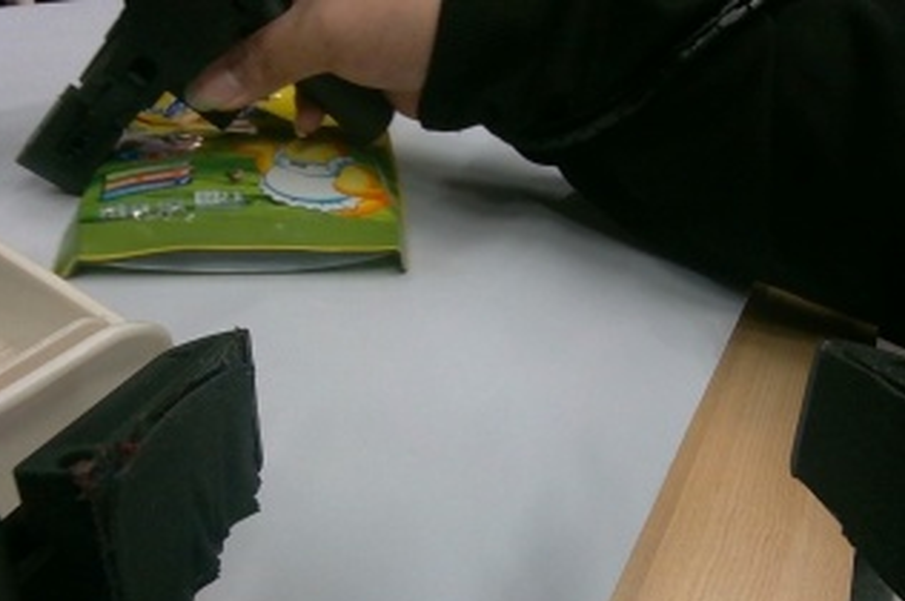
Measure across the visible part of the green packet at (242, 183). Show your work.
Real size ~ 13.0 cm
Endpoints: (88, 186), (398, 181)
Apparent size = sqrt((398 - 88)**2 + (186 - 181)**2) = 310 px
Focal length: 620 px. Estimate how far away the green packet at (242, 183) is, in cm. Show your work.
Distance = focal length * real size / apparent size = 620 * 13.0 / 310 = 26.0 cm
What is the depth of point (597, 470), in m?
0.212
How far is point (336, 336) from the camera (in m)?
0.234
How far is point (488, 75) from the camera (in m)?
0.249
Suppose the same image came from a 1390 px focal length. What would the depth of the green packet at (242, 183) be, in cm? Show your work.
Distance = focal length * real size / apparent size = 1390 * 13.0 / 310 = 58.3 cm
